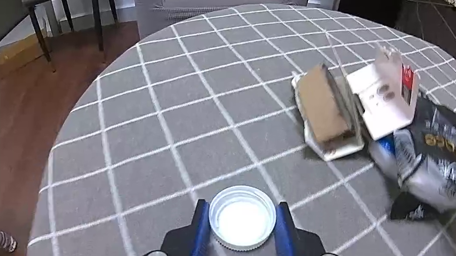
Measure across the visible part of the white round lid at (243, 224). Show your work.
Physical size ≈ 3.2 cm
Endpoints: (243, 185), (243, 251)
Apparent size = 251 - 185 = 66 px
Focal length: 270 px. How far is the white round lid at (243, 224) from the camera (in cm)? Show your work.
Distance = focal length · physical size / apparent size = 270 · 3.2 / 66 = 13.1 cm
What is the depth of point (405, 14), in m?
1.307
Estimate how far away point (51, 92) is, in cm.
97.9
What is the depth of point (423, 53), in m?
0.287
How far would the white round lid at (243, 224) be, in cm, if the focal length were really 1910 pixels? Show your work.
Distance = focal length · physical size / apparent size = 1910 · 3.2 / 66 = 92.6 cm
